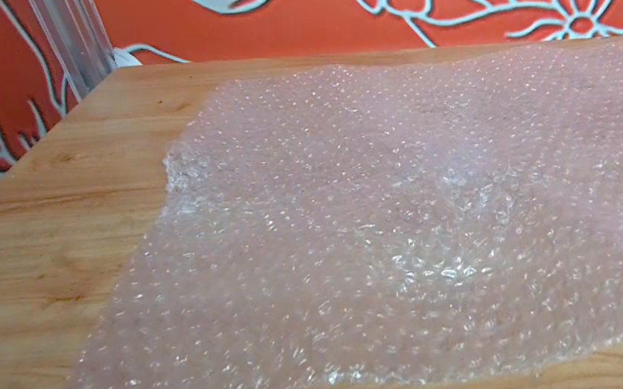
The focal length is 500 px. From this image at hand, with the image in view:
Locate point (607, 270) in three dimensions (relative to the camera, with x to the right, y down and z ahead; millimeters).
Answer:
(151, 38, 230)

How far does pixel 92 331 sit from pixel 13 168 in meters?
0.209

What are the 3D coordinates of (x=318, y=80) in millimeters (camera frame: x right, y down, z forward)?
(11, -99, 472)

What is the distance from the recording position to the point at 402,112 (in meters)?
0.397

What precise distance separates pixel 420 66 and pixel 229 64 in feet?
0.646

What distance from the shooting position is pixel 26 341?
298 millimetres

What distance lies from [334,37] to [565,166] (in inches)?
11.37

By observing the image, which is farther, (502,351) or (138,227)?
(138,227)

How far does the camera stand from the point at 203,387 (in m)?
0.247

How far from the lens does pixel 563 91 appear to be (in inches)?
14.45

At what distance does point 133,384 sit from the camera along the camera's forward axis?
259 millimetres

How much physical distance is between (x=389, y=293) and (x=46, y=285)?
0.192 metres

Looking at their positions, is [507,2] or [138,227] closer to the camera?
[138,227]

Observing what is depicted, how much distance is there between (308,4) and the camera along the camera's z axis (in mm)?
502

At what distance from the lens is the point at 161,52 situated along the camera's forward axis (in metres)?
0.561

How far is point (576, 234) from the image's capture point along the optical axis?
0.253 meters

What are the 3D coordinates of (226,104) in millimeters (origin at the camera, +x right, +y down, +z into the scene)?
(-66, -74, 467)

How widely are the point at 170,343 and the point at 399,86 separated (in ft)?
0.862

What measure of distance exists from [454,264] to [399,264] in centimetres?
3.0

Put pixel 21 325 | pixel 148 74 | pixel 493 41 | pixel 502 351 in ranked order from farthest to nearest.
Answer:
pixel 148 74 → pixel 493 41 → pixel 21 325 → pixel 502 351

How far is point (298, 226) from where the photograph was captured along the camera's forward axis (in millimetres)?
314

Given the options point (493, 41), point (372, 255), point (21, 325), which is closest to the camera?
point (372, 255)

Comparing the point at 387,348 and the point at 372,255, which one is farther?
the point at 372,255
